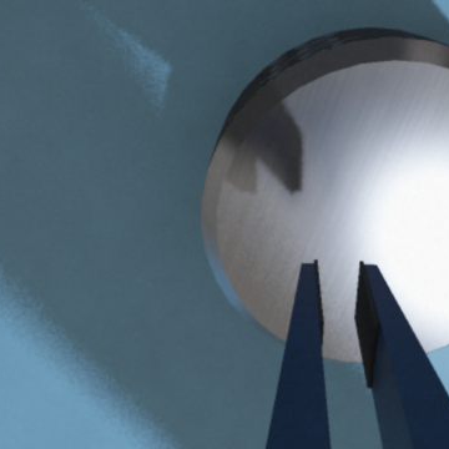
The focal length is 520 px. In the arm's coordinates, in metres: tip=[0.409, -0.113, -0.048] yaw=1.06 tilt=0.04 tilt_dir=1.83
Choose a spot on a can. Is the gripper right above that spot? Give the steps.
Can: pixel (378, 186)
Spot straight below the gripper: (322, 225)
Gap right in the picture ~ 0.012 m
Gap up in the picture ~ 0.010 m
Picture right, in the arm's axes = (cos(yaw), sin(yaw)) = (cos(1.06), sin(1.06)) = (0.489, 0.872)
Picture up, in the arm's axes = (-sin(yaw), cos(yaw)) = (-0.872, 0.489)
Move = gap right * picture right + gap up * picture up = 0.012 * (0.489, 0.872) + 0.010 * (-0.872, 0.489) = (-0.003, 0.015) m
Goal = tip + move = (0.409, -0.113) + (-0.003, 0.015) = (0.406, -0.098) m
Length of the move = sqrt((-0.003)**2 + 0.015**2) = 0.015 m
Lined up (within 0.02 m)? 0.015 < 0.02, so yes
